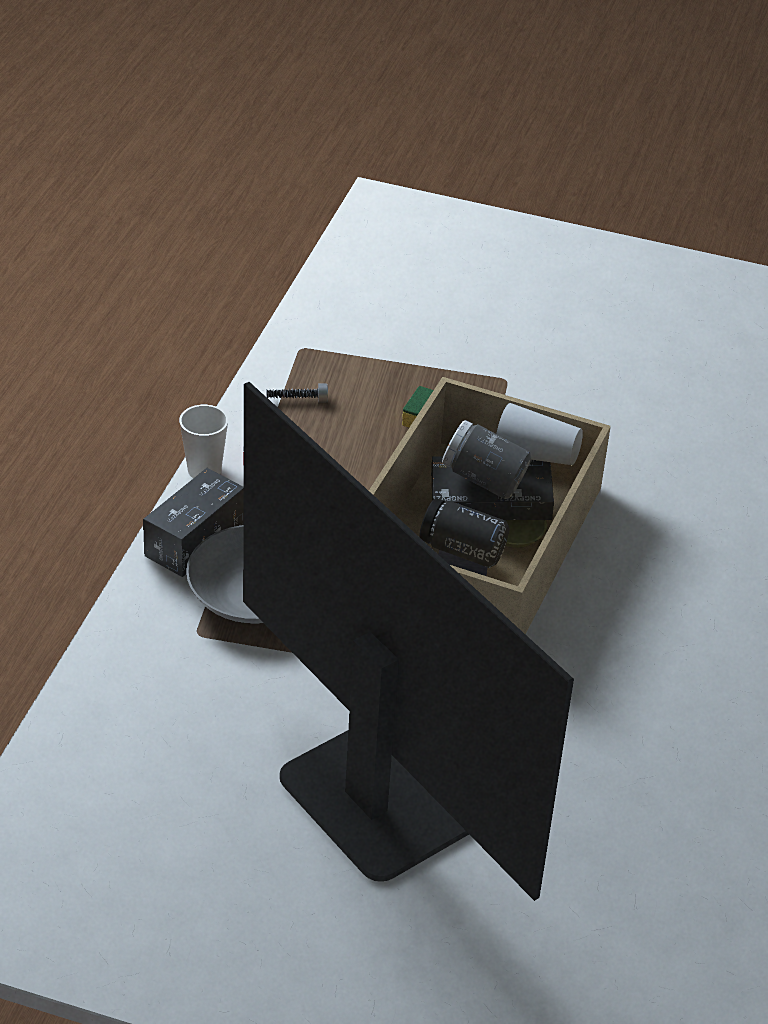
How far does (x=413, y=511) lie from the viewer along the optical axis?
2.994 metres

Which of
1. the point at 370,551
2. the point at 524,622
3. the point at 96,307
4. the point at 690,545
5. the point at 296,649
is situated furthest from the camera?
the point at 96,307

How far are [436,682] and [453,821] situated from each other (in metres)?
0.294

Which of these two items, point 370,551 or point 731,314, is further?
point 731,314

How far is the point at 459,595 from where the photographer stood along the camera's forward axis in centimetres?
221.9

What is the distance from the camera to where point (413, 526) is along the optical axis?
2970mm

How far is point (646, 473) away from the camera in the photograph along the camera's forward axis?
3.086m

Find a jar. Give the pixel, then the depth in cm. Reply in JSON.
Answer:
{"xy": [487, 459], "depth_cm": 287.2}

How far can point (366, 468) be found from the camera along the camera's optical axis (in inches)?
120.63

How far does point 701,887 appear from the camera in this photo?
251.5cm

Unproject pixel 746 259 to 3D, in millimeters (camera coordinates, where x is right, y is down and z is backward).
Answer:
(849, -592, -4851)

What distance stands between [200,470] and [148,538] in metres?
0.180

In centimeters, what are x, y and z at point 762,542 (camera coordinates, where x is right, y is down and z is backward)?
(54.6, 4.4, -298.4)

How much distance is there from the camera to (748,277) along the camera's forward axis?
3.476 meters

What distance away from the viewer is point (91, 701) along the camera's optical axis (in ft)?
8.837

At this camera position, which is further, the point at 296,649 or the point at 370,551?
the point at 296,649

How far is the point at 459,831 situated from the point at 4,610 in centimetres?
156.7

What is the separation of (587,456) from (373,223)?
29.11 inches
